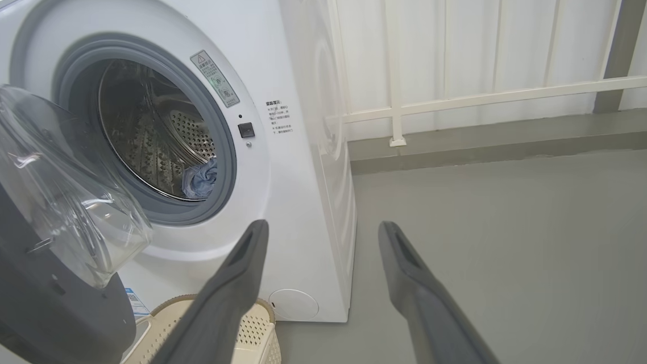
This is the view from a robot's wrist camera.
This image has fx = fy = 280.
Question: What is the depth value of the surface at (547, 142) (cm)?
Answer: The depth is 109.5 cm.

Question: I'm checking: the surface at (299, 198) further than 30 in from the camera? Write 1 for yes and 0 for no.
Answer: 0

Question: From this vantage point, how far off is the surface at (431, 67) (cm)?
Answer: I'd say 126.9 cm.

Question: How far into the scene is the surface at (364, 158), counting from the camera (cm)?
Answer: Its depth is about 126.5 cm.

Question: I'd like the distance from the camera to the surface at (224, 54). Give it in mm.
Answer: It's about 366 mm away.

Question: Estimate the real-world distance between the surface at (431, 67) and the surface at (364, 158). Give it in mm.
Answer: About 487 mm apart.

